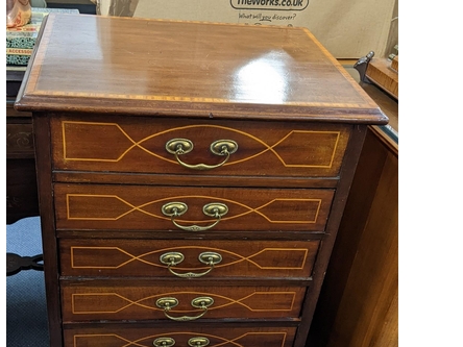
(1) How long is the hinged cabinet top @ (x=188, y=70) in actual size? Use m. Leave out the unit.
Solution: 0.54
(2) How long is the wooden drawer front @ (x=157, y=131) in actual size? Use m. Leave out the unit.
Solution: 0.43
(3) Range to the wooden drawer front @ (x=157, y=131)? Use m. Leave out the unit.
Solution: 1.27
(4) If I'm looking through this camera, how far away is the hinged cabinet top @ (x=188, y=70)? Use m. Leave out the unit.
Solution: 1.36
